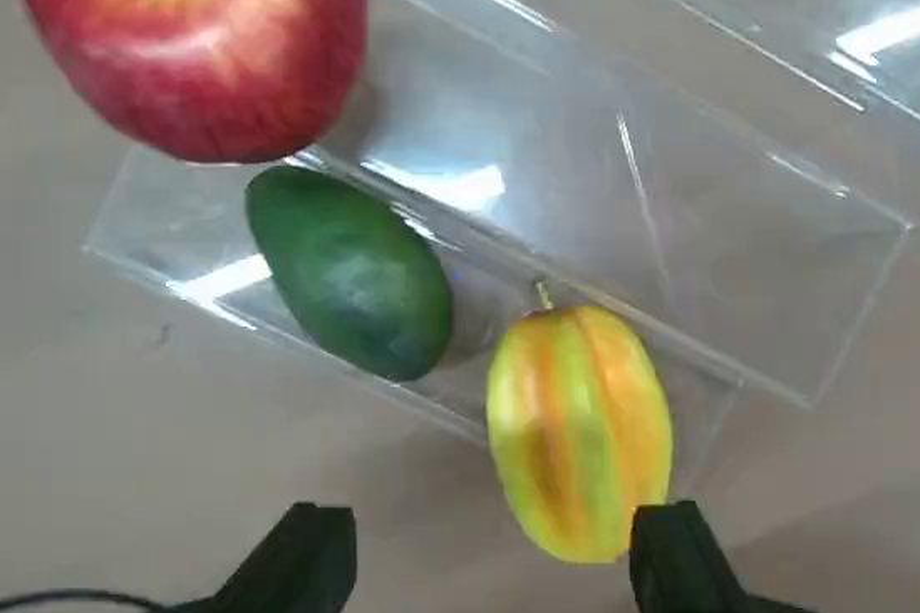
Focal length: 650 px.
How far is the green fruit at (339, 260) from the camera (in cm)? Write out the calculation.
Actual size ≈ 9.7 cm
Edges: (256, 177), (438, 359)
Size in the image = √((438 − 256)² + (359 − 177)²) = 257 px
Depth = focal length × actual size ÷ size in the image = 650 × 9.7 ÷ 257 = 24.5 cm
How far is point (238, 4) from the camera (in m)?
0.145
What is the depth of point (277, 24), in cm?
14.9
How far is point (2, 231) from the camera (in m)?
0.292
